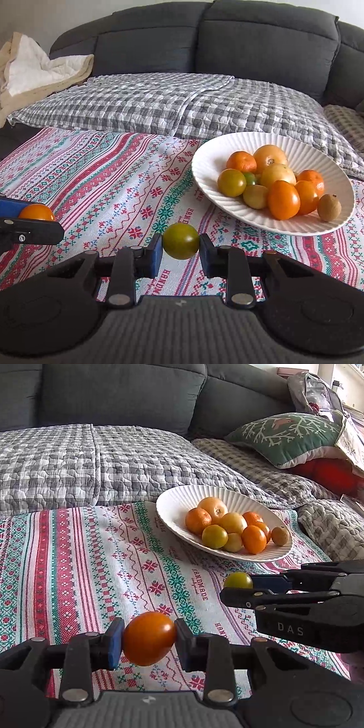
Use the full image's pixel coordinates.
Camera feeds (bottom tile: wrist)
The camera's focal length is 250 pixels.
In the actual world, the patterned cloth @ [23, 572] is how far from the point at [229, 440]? roughly 32.7 in
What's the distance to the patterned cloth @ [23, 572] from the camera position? roughly 9.1 in
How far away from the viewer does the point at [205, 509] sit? roughly 14.3 in
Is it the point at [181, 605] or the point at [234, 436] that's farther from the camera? the point at [234, 436]
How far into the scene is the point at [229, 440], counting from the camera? roughly 33.4 in
